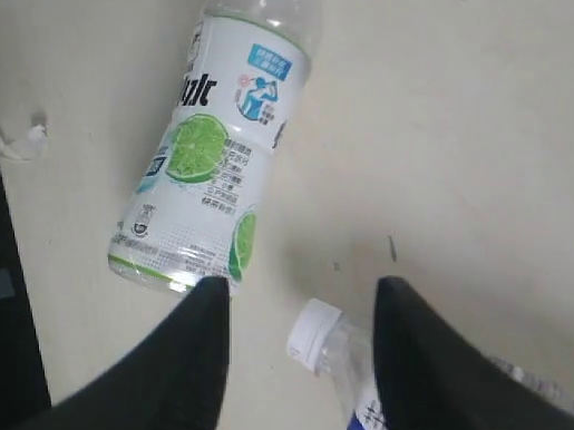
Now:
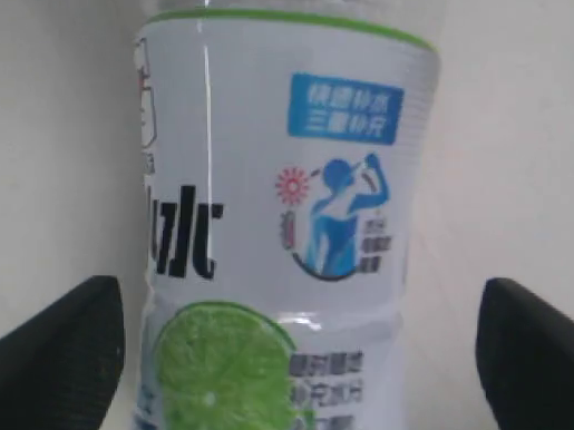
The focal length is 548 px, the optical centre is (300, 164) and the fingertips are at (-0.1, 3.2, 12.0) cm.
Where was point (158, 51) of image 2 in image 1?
[207, 26]
